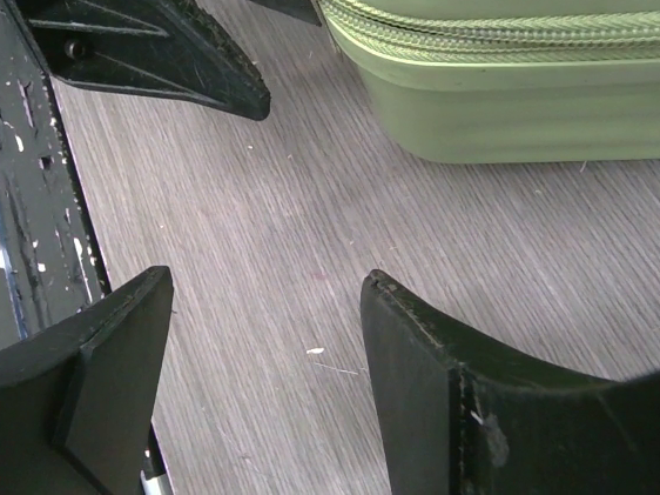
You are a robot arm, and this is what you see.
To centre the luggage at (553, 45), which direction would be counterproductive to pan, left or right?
Left.
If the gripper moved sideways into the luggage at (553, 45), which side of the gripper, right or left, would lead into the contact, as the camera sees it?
Right.
